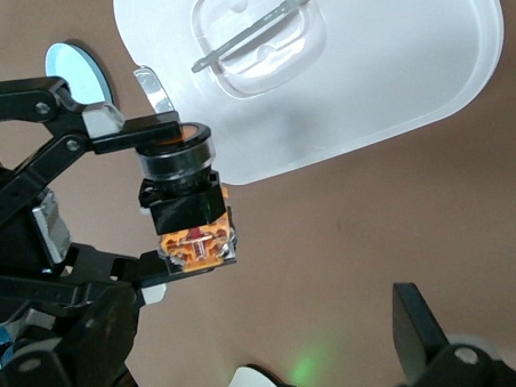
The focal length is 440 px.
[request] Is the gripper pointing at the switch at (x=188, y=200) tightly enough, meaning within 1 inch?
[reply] no
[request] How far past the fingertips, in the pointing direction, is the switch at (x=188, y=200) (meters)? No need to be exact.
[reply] roughly 0.09 meters
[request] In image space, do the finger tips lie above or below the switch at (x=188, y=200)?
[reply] below
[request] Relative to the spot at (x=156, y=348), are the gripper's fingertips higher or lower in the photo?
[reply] higher
